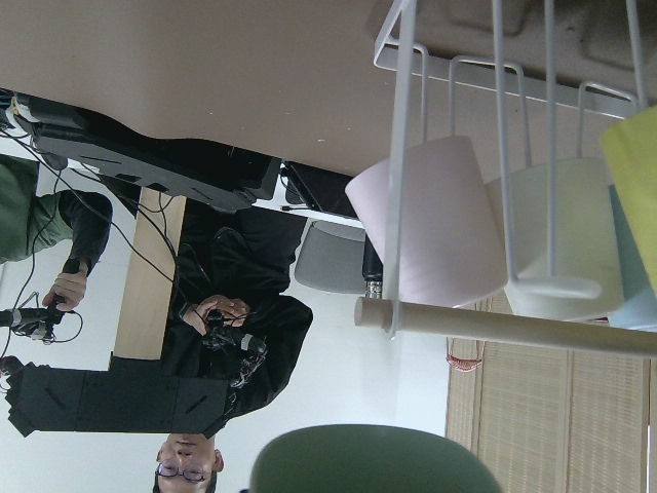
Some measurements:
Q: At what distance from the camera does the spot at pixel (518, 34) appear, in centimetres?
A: 27.7cm
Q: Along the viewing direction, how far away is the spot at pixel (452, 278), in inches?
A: 9.4in
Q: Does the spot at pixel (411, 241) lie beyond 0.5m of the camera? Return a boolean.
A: false
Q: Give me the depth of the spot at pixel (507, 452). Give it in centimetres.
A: 181.4cm
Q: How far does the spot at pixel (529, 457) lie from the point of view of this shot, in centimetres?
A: 170.7cm
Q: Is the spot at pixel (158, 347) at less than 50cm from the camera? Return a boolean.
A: false
